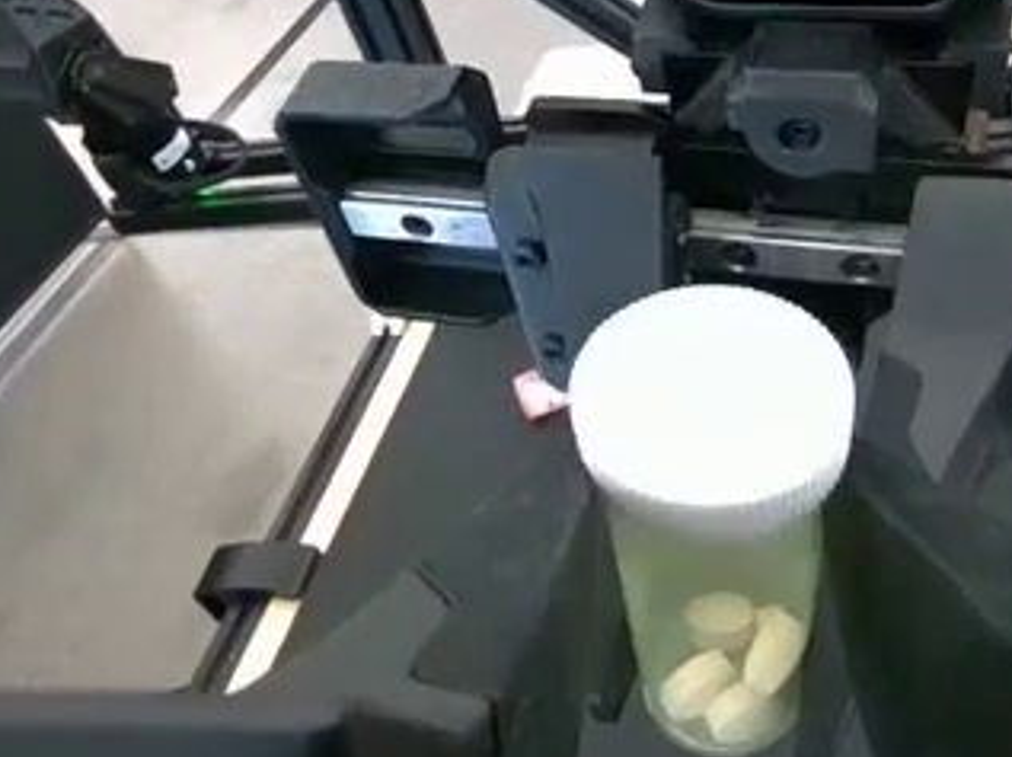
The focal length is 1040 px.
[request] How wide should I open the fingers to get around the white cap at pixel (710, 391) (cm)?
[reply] For the white cap at pixel (710, 391), the width is 2.6 centimetres.
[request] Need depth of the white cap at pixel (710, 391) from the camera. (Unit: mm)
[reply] The camera sees the white cap at pixel (710, 391) at a depth of 98 millimetres.
